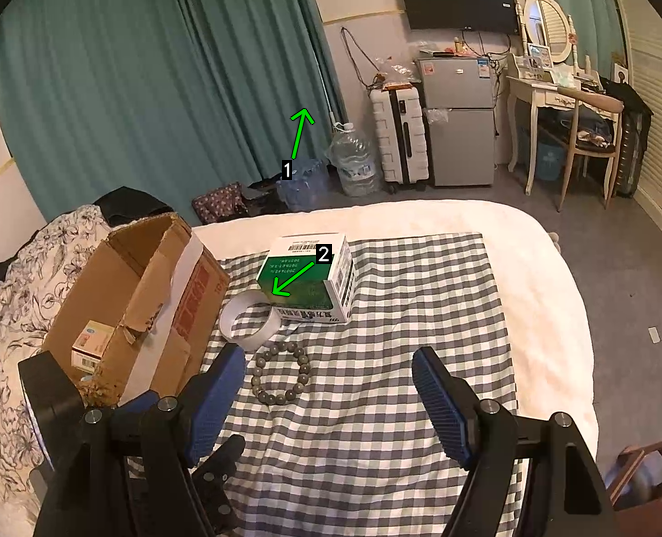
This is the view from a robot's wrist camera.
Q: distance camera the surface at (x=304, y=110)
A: Approximately 1.763 m.
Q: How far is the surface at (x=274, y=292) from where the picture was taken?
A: Approximately 0.307 m.
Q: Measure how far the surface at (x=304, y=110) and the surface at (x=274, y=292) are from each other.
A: Approximately 1.858 m.
